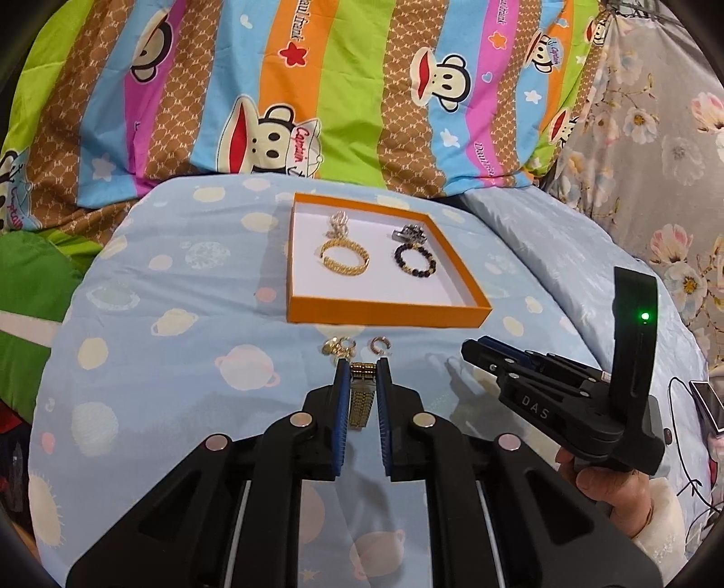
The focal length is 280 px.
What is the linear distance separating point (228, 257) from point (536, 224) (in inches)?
25.88

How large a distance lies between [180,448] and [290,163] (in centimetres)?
49.8

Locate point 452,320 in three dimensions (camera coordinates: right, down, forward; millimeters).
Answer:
(92, 28, 272)

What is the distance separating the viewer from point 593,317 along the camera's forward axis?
1.123 ft

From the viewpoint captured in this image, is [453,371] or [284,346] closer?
[284,346]

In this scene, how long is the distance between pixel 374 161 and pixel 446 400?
51.6cm

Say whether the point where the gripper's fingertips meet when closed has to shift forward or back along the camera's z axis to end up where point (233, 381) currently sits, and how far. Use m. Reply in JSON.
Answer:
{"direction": "forward", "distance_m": 0.052}

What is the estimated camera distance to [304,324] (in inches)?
9.32

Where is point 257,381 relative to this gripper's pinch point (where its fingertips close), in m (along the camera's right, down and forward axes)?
(-0.077, 0.030, 0.059)

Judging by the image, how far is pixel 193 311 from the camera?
8.42 inches

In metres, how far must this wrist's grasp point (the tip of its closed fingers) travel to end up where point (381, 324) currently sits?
0.126

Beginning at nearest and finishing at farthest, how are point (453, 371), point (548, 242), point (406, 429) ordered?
point (406, 429)
point (453, 371)
point (548, 242)

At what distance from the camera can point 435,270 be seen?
0.349m

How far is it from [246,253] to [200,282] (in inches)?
2.58

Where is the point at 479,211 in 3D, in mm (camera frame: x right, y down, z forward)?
(261, -182, 561)

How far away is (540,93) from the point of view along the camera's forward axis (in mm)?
644

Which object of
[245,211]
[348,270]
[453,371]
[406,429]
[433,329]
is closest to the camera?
[406,429]

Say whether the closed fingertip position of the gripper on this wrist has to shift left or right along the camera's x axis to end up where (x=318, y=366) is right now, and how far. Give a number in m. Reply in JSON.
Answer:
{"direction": "left", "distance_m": 0.034}

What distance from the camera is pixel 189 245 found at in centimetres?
26.9

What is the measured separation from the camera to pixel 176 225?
0.938 feet

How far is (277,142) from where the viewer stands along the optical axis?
1.510 feet

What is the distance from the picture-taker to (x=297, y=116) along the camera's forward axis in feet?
1.548

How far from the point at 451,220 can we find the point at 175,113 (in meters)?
0.616

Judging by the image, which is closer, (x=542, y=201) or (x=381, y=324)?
(x=381, y=324)

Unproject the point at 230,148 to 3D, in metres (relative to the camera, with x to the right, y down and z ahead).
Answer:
(-0.251, -0.277, 0.438)

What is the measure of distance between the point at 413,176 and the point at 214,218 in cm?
42.7

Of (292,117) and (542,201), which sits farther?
(542,201)
